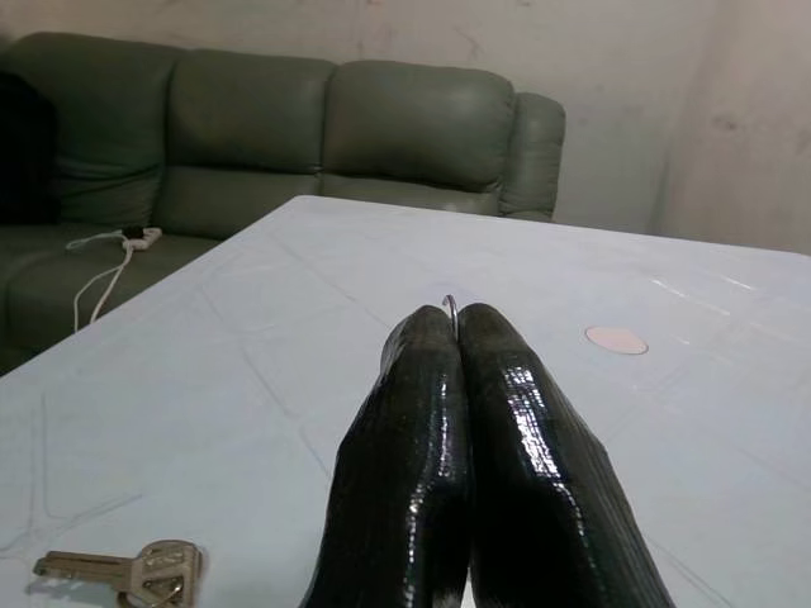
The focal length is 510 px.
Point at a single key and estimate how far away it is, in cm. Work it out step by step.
Location: (127, 571)
Edges: (34, 573), (202, 573)
Span in the image = 202 - 34 = 168 px
True span ≈ 5.6 cm
Depth = focal length · true span / span in the image = 510 · 5.6 / 168 = 17.0 cm
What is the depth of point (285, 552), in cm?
19.1
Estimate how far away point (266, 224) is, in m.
0.624
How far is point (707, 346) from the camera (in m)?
0.412
